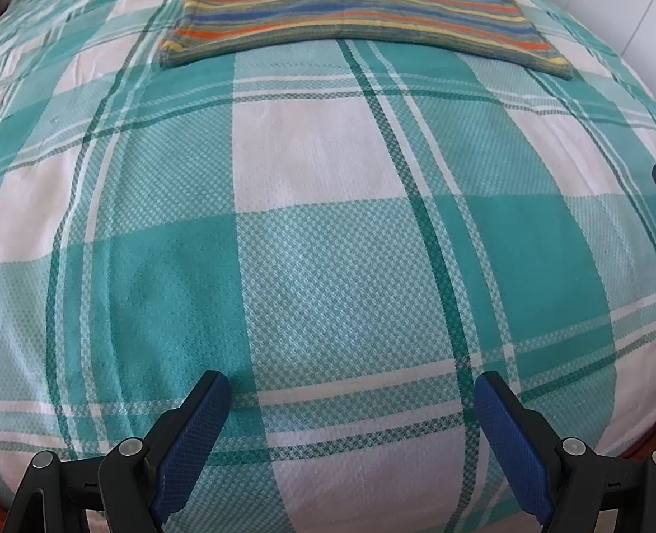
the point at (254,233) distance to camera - 13.8 cm
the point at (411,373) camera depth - 12.1 cm
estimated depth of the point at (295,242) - 13.7 cm
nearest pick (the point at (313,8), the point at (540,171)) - The point at (540,171)
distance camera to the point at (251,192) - 14.6 cm
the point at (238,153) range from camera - 15.7 cm
